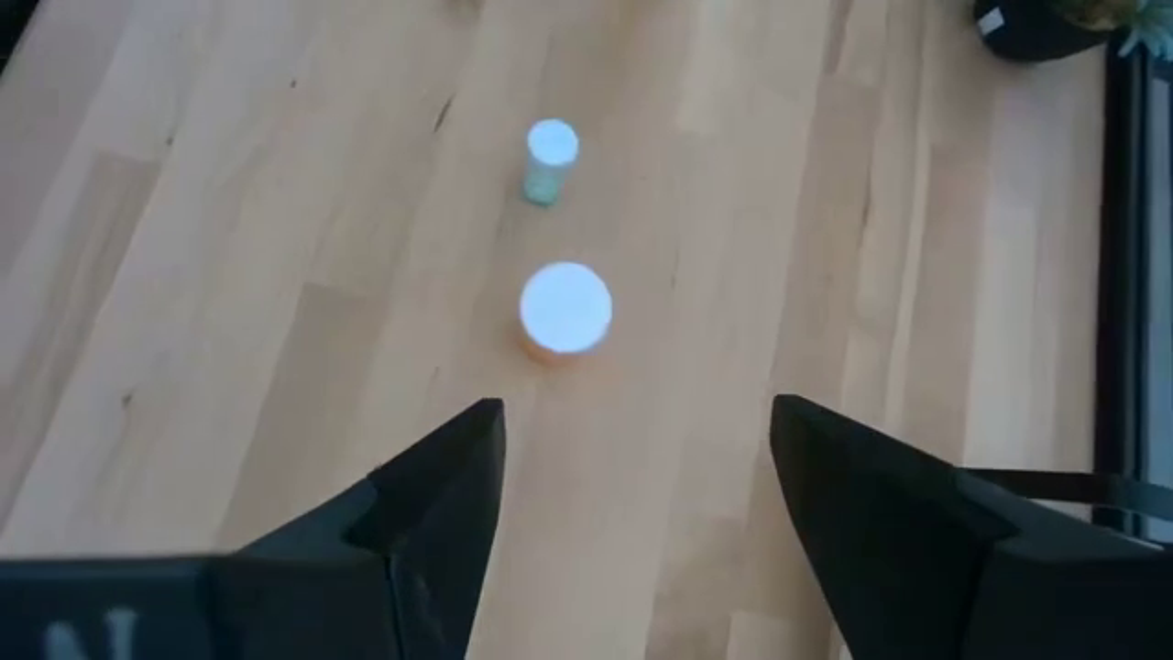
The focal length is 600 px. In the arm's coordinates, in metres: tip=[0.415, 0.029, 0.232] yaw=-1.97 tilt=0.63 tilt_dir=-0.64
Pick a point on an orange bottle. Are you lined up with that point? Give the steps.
Orange bottle: pixel (565, 310)
Spot straight below the gripper: (529, 461)
Gap right in the image ≈ 0.010 m
Gap up in the image ≈ 0.069 m
Image right, in the arm's axes = (cos(yaw), sin(yaw)) = (cos(-1.97), sin(-1.97)) = (-0.389, -0.921)
Image up, in the arm's axes = (-sin(yaw), cos(yaw)) = (0.921, -0.389)
Move = gap right × image right + gap up × image up = 0.010 × (-0.389, -0.921) + 0.069 × (0.921, -0.389) = (0.060, -0.036) m
New position = tip + move = (0.415, 0.029) + (0.060, -0.036) = (0.475, -0.007) m
Distance to move = √(0.060² + (-0.036)²) = 0.070 m
Lined up (within 0.02 m)? 0.070 ≥ 0.02, so no
